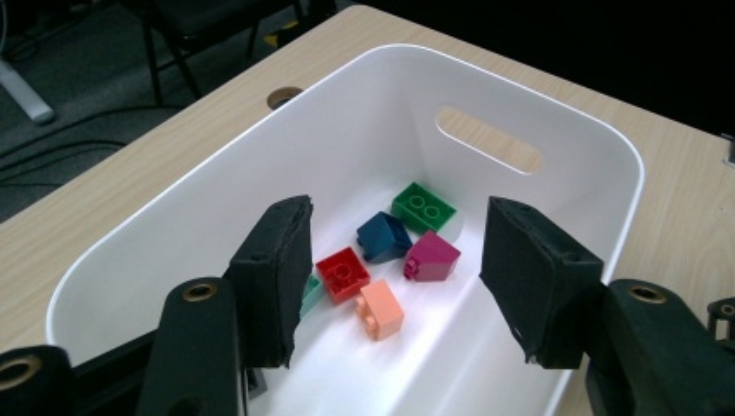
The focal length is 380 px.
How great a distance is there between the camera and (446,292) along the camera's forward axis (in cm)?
30.6

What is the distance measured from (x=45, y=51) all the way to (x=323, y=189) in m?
1.990

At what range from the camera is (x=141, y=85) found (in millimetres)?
1476

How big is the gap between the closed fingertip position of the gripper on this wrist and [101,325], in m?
0.145

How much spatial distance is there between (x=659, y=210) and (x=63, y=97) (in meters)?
1.844

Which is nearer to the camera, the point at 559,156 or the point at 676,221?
the point at 559,156

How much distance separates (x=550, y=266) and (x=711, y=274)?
1.191 ft

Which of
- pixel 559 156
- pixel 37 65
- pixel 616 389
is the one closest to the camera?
pixel 616 389

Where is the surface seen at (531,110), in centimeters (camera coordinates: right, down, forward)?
(10.3, -6.2, 23.7)

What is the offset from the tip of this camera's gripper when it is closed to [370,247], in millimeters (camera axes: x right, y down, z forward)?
(-8, 24, 196)

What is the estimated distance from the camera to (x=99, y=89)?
1.457 metres

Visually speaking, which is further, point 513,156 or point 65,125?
point 65,125

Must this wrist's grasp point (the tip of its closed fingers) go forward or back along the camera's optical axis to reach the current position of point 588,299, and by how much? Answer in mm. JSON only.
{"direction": "back", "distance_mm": 40}

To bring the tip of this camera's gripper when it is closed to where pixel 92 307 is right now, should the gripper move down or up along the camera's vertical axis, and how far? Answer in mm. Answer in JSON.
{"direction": "down", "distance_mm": 36}

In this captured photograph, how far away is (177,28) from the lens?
95.6cm

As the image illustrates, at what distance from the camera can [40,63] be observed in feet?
5.092

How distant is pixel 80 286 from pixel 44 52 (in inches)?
80.25

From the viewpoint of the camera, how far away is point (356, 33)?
0.546m

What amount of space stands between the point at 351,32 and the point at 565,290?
1.809 feet

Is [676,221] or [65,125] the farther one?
[65,125]

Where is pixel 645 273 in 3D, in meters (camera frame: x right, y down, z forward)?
(0.240, 0.056, 0.323)

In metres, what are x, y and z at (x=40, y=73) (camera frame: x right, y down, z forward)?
(-1.321, -0.543, 1.510)

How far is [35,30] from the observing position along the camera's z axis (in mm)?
1694

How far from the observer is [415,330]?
287 mm

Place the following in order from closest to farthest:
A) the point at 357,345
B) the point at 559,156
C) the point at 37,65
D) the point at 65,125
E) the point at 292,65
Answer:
the point at 559,156 < the point at 357,345 < the point at 292,65 < the point at 65,125 < the point at 37,65

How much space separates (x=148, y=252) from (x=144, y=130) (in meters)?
1.366

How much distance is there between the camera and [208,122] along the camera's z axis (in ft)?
1.405
